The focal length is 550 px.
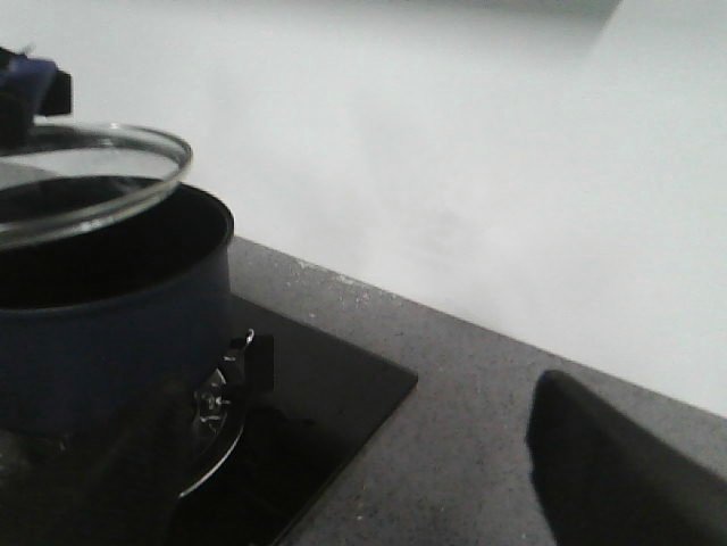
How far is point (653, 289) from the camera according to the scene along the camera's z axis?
0.421 m

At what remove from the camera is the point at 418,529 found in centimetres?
32.9

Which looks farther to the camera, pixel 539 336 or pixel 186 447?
pixel 539 336

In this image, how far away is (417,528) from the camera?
0.330m

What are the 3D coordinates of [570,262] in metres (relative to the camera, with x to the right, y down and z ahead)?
(0.162, 0.001, 0.446)

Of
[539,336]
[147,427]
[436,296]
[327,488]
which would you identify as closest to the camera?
[147,427]

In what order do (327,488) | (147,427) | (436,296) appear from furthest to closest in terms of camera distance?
(436,296), (327,488), (147,427)

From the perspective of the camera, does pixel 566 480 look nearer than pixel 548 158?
Yes

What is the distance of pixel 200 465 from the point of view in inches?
13.69

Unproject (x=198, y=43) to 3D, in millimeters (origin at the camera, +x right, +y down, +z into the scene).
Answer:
(-174, -223, 576)

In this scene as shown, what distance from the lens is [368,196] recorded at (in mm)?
529

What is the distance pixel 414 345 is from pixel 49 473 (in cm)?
41.7

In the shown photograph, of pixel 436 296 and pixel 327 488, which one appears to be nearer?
pixel 327 488

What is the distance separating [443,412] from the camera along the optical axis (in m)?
0.415

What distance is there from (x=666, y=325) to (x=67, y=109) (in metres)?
0.425

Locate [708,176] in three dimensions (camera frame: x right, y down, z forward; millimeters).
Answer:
(227, -56, 375)

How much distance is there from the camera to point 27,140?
10.35 inches

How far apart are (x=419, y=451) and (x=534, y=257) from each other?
18.6 cm

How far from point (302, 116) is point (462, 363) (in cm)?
27.5

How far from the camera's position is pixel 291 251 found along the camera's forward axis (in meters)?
0.614

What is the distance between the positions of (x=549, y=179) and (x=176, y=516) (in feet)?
1.128

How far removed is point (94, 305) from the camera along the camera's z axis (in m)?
0.258
